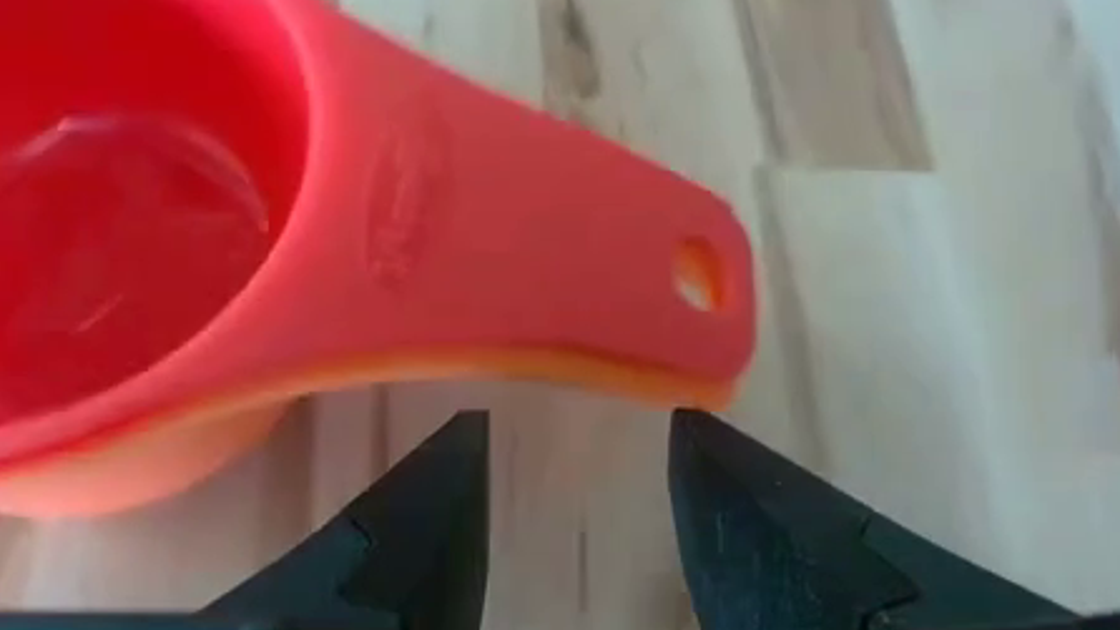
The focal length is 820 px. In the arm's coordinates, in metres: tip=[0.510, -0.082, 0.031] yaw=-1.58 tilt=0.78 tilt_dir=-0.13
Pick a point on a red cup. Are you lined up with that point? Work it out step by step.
Red cup: pixel (116, 209)
Going straight down, the gripper lands at: (549, 504)
Offset right in the picture ~ -0.076 m
Offset up in the picture ~ 0.045 m
Picture right, in the arm's axes = (cos(yaw), sin(yaw)) = (cos(-1.58), sin(-1.58)) = (-0.009, -1.000)
Picture up, in the arm's axes = (-sin(yaw), cos(yaw)) = (1.000, -0.009)
Move = offset right * picture right + offset up * picture up = -0.076 * (-0.009, -1.000) + 0.045 * (1.000, -0.009) = (0.046, 0.076) m
Target = tip + move = (0.510, -0.082) + (0.046, 0.076) = (0.556, -0.006) m
Length of the move = sqrt(0.046**2 + 0.076**2) = 0.089 m
Lined up (within 0.02 m)? 0.089 >= 0.02, so no
